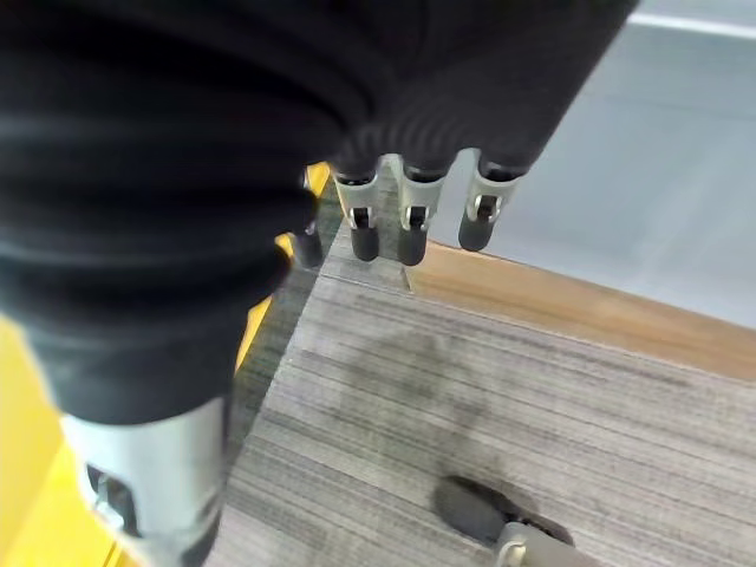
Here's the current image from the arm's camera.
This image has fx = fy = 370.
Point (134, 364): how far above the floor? It's 22.3 inches up.
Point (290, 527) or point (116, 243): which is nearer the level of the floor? Point (290, 527) is lower.
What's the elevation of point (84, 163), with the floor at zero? Its height is 23.3 inches.
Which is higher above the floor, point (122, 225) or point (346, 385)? Point (122, 225) is higher.
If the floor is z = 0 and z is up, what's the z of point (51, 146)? It's 23.1 inches up.
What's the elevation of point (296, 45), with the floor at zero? It's 23.3 inches up.
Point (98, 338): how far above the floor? Its height is 22.6 inches.
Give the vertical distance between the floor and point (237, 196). Its height is 22.8 inches.
